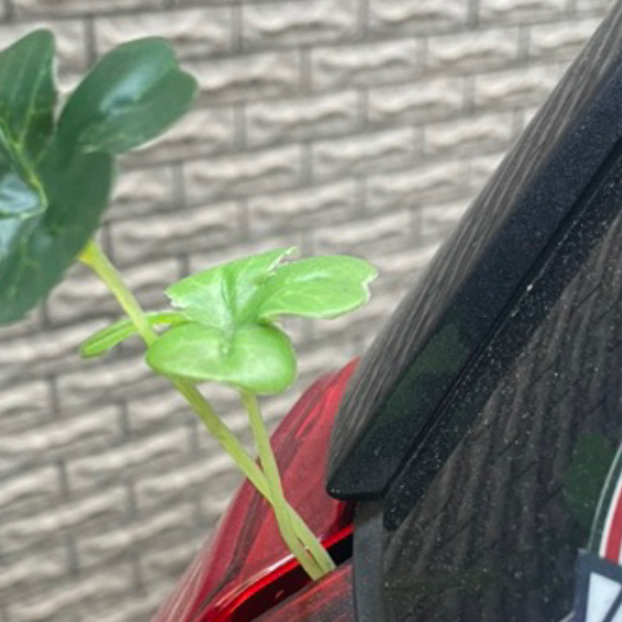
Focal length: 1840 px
In this image, the depth of the plant sprout is roughly 431 mm.
The camera is separated from the plant stem seen at (219, 426) by 459 mm.
Measured from the camera, point (10, 299) is 430 mm away.
The plant stem seen at (219, 426) and the plant sprout seen at (53, 219) are 67 mm apart.
The distance from point (578, 458) to point (10, 299) is 138 mm.
The z-distance from the camera to point (578, 458) is 383 mm.
The photo places point (619, 471) at a depth of 371 mm.
The direct distance between point (619, 471) and point (583, 486) works out to 9 mm.
